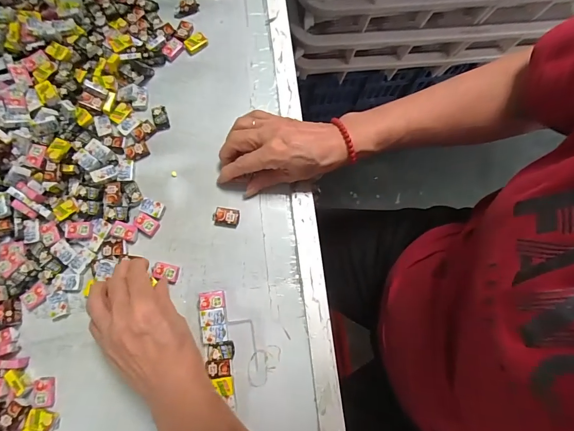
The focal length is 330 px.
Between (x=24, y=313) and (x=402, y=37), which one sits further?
(x=402, y=37)

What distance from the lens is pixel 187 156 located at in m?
0.38

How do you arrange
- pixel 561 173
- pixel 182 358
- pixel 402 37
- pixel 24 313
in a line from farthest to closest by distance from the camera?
pixel 402 37
pixel 24 313
pixel 182 358
pixel 561 173

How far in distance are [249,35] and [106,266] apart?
33.3 centimetres

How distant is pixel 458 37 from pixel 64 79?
629 millimetres

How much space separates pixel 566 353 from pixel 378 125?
0.23 m

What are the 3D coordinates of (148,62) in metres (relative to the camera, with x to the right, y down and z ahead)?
(-0.172, -0.188, 0.399)

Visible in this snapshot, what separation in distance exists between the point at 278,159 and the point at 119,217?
18.6cm

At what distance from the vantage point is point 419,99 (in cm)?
35.6

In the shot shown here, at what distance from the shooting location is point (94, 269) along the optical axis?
33.4 centimetres

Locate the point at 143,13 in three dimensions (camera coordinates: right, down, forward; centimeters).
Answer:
(-18.6, -25.8, 41.5)

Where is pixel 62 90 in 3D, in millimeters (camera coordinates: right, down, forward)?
(-258, -143, 360)

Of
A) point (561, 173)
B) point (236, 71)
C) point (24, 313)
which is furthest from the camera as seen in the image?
point (236, 71)

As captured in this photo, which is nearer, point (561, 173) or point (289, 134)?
point (561, 173)

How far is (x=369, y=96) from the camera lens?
33.52 inches

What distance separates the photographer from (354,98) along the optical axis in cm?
85.4

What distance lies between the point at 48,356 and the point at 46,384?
0.03m

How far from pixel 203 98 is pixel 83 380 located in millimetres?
333

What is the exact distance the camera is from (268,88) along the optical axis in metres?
0.41

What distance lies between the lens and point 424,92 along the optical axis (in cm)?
36.1

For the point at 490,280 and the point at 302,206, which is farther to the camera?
the point at 302,206

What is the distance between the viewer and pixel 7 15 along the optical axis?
381mm

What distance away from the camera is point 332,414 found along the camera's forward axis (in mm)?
329
